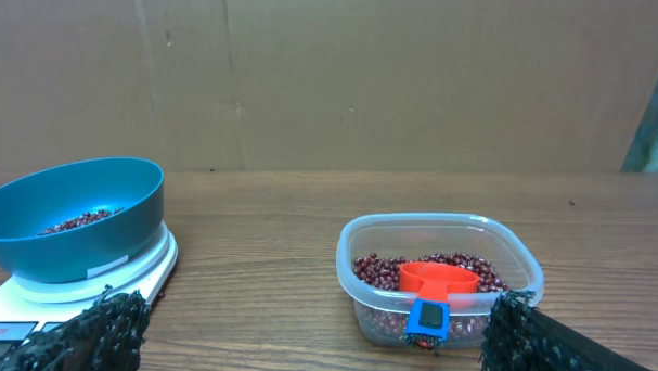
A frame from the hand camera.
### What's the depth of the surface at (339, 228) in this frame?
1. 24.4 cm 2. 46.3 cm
2.

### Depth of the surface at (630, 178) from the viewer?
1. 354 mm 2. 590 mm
2.

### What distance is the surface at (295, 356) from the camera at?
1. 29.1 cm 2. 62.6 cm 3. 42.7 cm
1.

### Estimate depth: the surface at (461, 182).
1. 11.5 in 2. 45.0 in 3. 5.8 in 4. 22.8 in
4.

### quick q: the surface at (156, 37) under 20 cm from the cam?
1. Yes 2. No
2.

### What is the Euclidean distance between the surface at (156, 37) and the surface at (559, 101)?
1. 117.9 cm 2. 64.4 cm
2.

